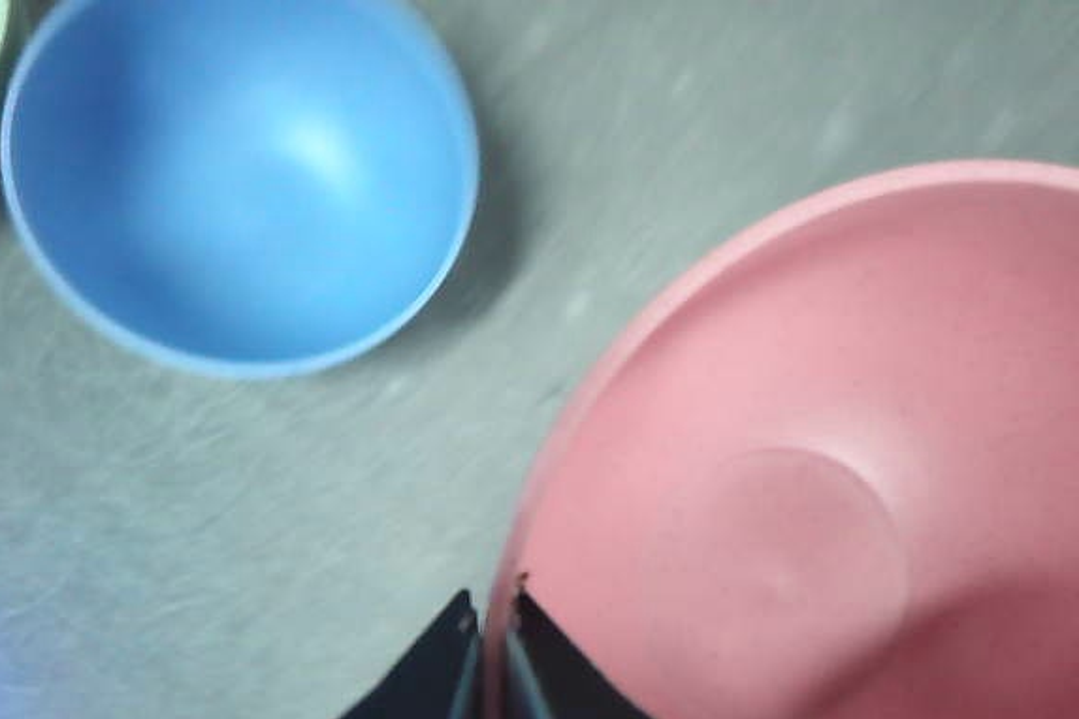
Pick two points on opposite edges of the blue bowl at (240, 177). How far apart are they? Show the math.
Physical size: about 14.4 cm
Opposite edges: (6, 188), (475, 188)
Size in the image = 475 - 6 = 469 px
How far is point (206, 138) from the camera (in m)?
0.329
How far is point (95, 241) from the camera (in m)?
0.288
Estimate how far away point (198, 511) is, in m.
0.330
